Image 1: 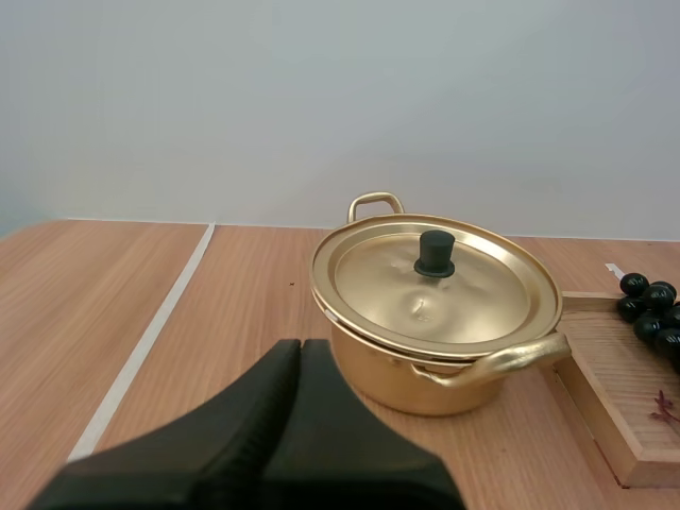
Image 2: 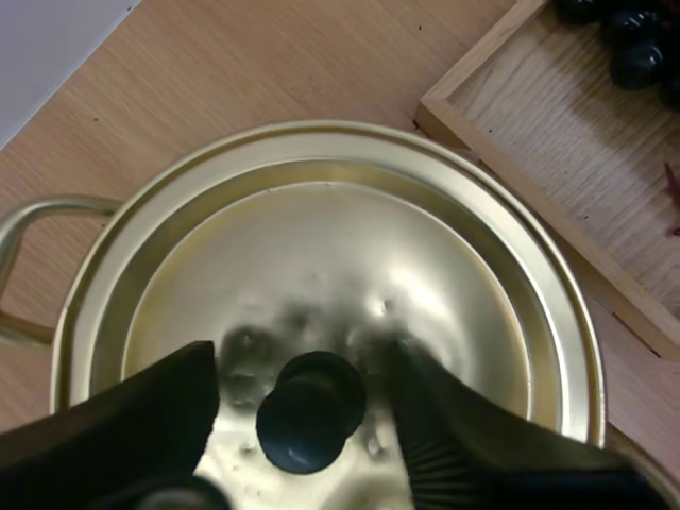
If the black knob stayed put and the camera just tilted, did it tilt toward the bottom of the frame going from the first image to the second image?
no

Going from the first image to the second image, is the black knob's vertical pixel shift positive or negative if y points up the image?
negative

